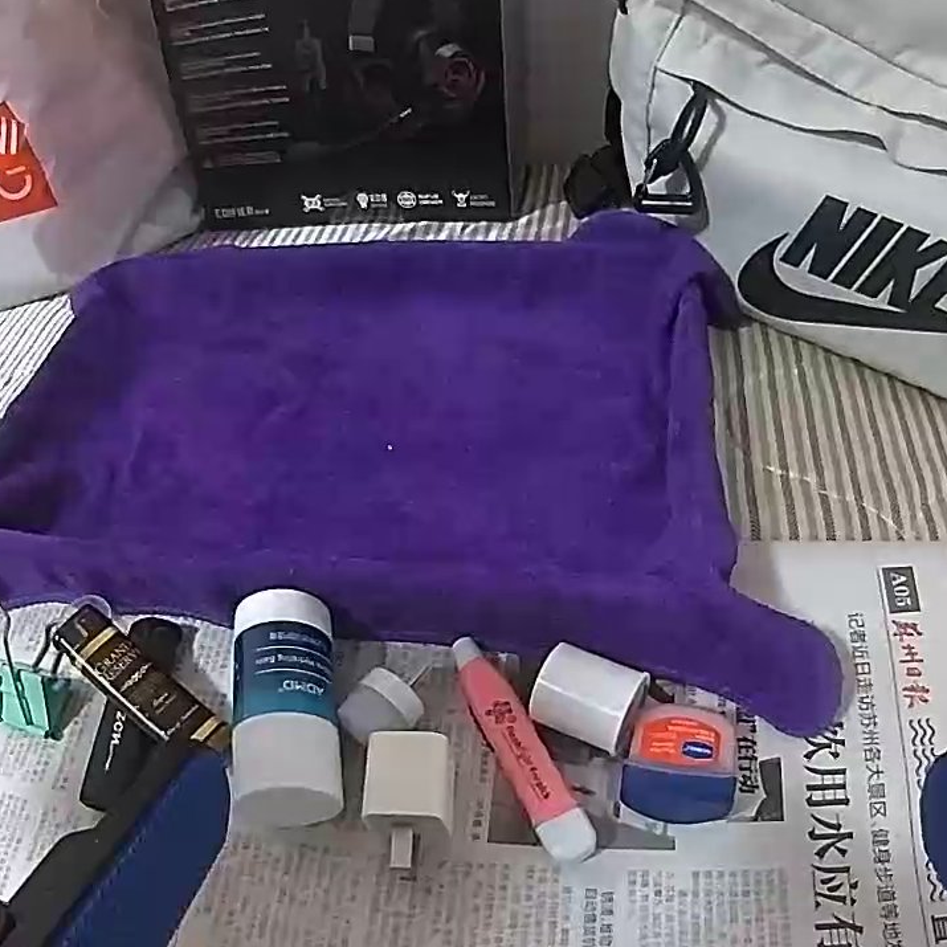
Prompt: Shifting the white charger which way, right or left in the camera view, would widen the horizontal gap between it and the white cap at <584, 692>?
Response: left

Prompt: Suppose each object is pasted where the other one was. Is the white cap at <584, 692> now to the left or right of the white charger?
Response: left

